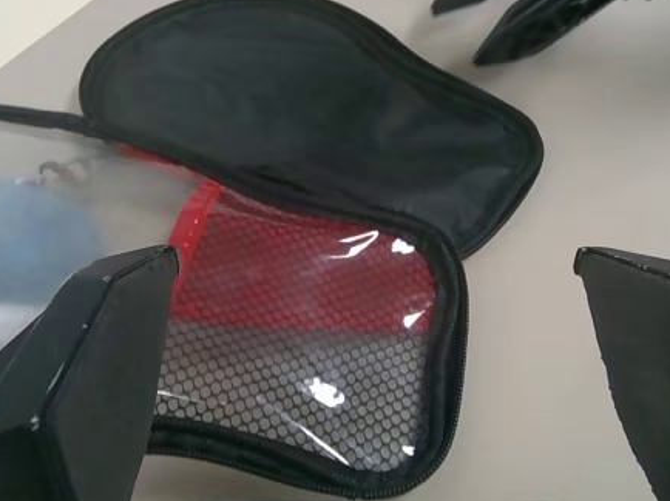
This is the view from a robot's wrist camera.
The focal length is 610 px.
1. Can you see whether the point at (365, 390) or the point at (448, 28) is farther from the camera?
The point at (448, 28)
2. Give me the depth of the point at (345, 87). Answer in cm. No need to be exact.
~33 centimetres
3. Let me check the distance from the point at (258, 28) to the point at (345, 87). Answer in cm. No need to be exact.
~8 centimetres
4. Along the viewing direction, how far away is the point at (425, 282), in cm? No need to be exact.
~23 centimetres
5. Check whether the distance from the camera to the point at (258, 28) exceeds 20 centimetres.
Yes
